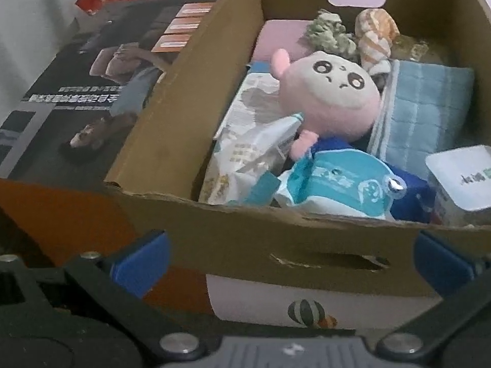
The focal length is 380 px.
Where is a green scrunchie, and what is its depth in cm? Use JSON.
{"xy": [329, 32], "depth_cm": 43.0}
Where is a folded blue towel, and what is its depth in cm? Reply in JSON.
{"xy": [425, 111], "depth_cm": 34.8}
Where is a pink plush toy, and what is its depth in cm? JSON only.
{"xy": [332, 96], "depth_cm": 32.9}
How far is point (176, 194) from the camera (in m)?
0.302
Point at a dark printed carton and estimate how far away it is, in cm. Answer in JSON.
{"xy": [86, 88], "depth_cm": 56.9}
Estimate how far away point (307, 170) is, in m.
0.320
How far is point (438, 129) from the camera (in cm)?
33.5
